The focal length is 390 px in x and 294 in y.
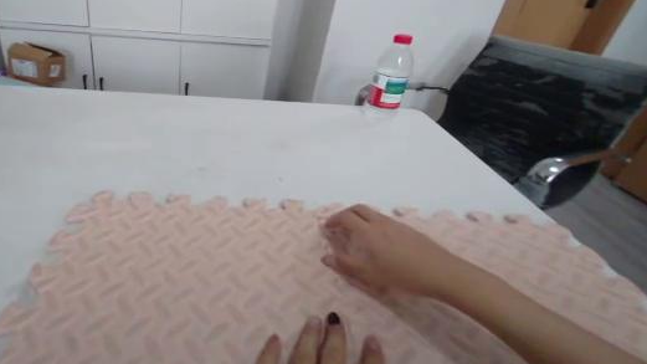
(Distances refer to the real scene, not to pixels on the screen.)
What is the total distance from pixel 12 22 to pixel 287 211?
1.560 metres

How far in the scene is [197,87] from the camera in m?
1.557

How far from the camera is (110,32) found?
4.172 feet

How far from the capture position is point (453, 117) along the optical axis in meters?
1.461

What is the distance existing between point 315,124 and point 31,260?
525 millimetres

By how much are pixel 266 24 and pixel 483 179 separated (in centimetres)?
112.7

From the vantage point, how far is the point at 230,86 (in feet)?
5.203

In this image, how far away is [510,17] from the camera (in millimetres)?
1449

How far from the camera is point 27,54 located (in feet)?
3.789

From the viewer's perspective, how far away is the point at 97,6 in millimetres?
1164

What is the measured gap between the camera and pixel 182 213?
0.475 meters

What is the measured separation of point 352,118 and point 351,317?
510 millimetres

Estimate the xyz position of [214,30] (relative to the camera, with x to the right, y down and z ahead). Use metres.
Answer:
(-0.412, -0.765, 1.352)

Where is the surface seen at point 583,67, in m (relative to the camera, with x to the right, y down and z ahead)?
(0.727, -0.431, 1.185)

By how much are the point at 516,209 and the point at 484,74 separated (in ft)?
3.112

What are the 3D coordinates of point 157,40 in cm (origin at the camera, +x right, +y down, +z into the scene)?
(-66.1, -72.8, 135.3)

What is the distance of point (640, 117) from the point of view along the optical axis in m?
2.135
